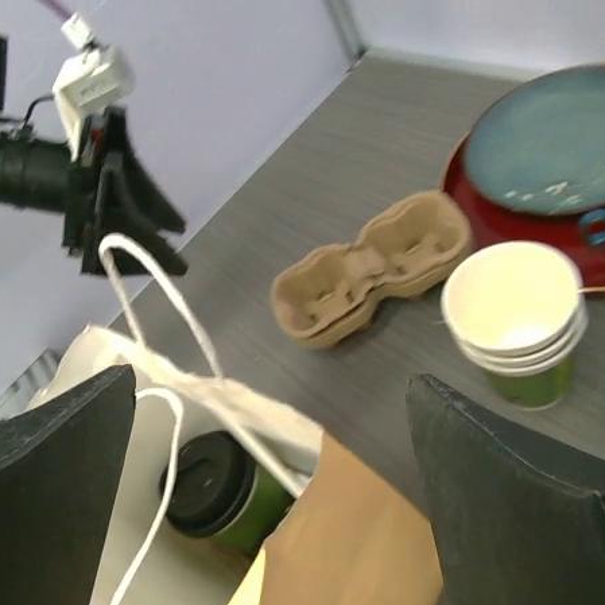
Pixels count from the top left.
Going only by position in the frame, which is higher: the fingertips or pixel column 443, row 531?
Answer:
the fingertips
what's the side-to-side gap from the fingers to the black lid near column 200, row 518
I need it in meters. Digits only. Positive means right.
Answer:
-0.05
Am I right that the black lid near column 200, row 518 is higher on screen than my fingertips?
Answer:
no
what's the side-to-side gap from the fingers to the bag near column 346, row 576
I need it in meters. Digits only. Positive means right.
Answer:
0.04
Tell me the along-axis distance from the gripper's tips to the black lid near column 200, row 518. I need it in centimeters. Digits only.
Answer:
5
